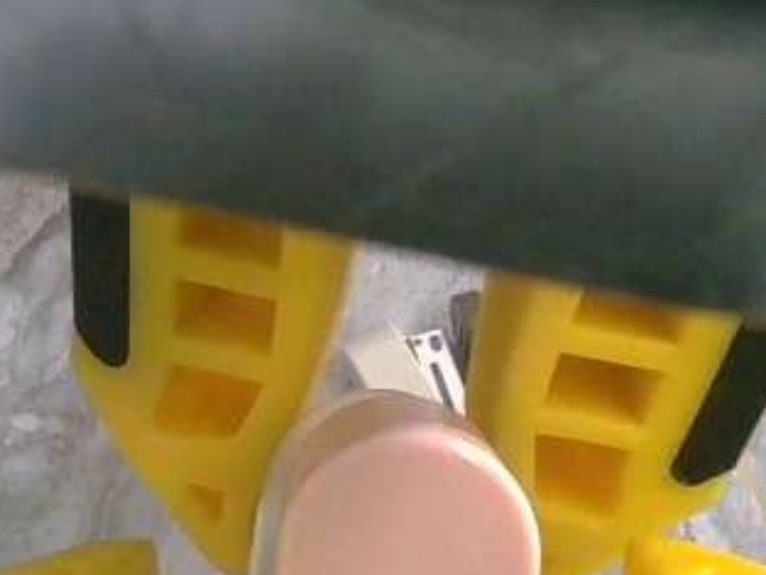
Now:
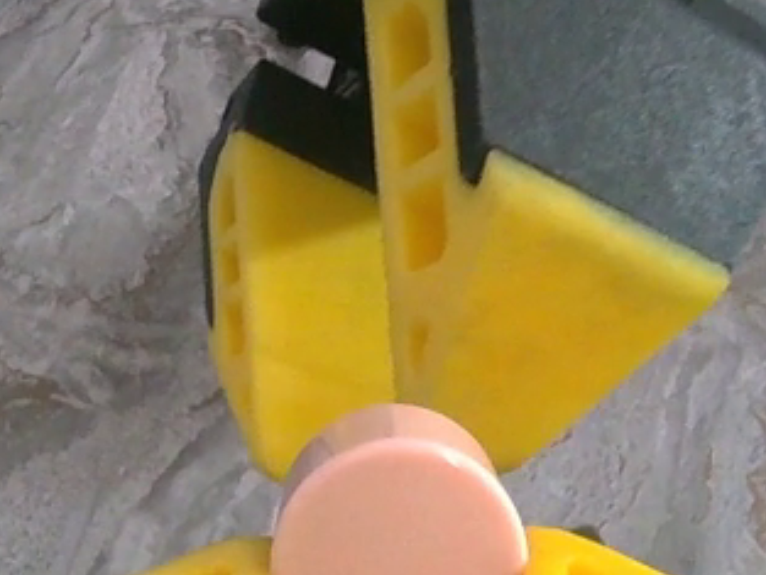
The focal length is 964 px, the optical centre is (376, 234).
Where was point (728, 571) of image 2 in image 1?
hidden
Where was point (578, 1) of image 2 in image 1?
moved
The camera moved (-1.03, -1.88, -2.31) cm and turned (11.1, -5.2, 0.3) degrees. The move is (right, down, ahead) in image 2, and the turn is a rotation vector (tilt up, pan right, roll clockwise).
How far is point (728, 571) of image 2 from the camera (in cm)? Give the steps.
Match in image 1: hidden, so can't triangulate
Depth by eye: about 28.8 cm
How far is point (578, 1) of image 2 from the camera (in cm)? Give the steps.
Match in image 1: it moved, so can't triangulate
Depth by eye: about 11.4 cm
